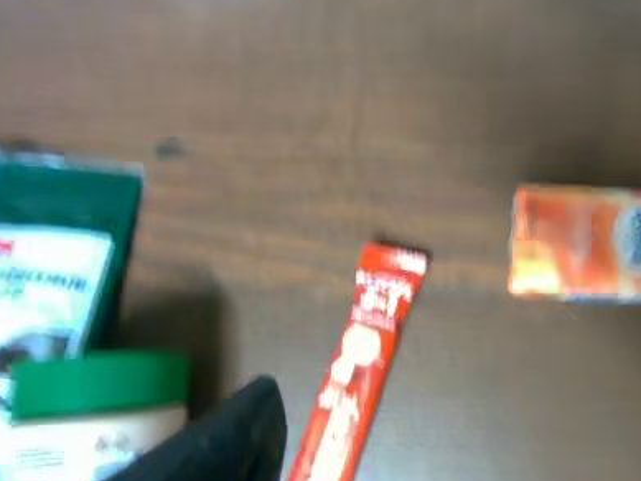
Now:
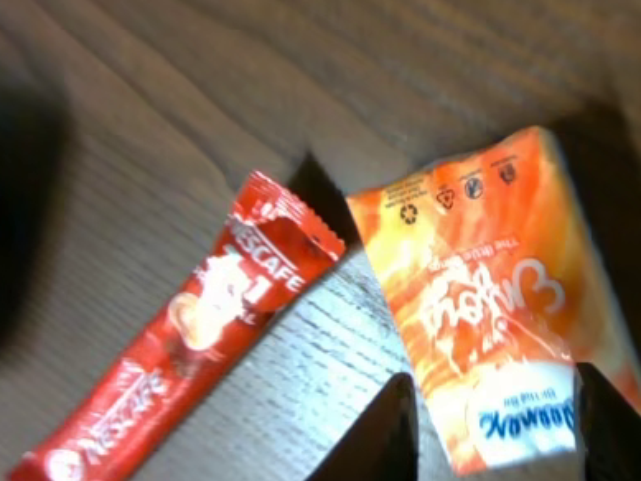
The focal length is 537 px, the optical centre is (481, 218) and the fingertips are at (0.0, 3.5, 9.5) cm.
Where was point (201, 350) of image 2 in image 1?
[371, 361]
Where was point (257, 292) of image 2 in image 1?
[391, 308]
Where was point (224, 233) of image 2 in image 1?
[359, 286]
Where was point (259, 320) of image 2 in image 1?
[397, 327]
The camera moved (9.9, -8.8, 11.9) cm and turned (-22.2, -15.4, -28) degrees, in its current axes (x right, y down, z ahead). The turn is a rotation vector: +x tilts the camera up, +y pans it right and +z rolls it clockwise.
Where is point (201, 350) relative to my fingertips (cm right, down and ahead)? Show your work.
Match in image 1: (371, 361)
Lens distortion: small
Without the rotation = (371, 361) rotated by (22.2, 15.4, 28) degrees = (511, 124)
Shift in x = 511 − 201 = 310 px
Pixels from centre = 511 − 481 = 30 px
Depth = (focal length × move right − pixels from centre × move ahead) / shift = (537 × 9.9 − 30 × 11.9) / 310 = (5316.3 − 357) / 310 = 4959.3 / 310 = 16.0 cm
Right of the camera = (x − centre x) × depth / focal length = (201 − 481) × 16.0 / 537 = -8.3 cm
Down from the camera = (y − centre y) × depth / focal length = (350 − 218) × 16.0 / 537 = 3.9 cm
From the fingertips = (right, down, depth) − fingertips = (-8.3, 3.9, 16.0) − (0.0, 3.5, 9.5) = (-8.3, 0.4, 6.5) cm
Would the fingertips close on that exact spot? no
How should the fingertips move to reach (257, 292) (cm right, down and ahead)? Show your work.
Match in image 1: (391, 308)
Lens distortion: small
Without the rotation = (391, 308) rotated by (22.2, 15.4, 28) degrees = (551, 86)
Shift in x = 551 − 257 = 294 px
Pixels from centre = 551 − 481 = 70 px
Depth = (focal length × move right − pixels from centre × move ahead) / shift = (537 × 9.9 − 70 × 11.9) / 294 = (5316.3 − 833) / 294 = 4483.3 / 294 = 15.2 cm
Right of the camera = (x − centre x) × depth / focal length = (257 − 481) × 15.2 / 537 = -6.3 cm
Down from the camera = (y − centre y) × depth / focal length = (292 − 218) × 15.2 / 537 = 2.1 cm
From the fingertips = (right, down, depth) − fingertips = (-6.3, 2.1, 15.2) − (0.0, 3.5, 9.5) = (-6.3, -1.4, 5.7) cm
Would the fingertips close on that exact spot? no
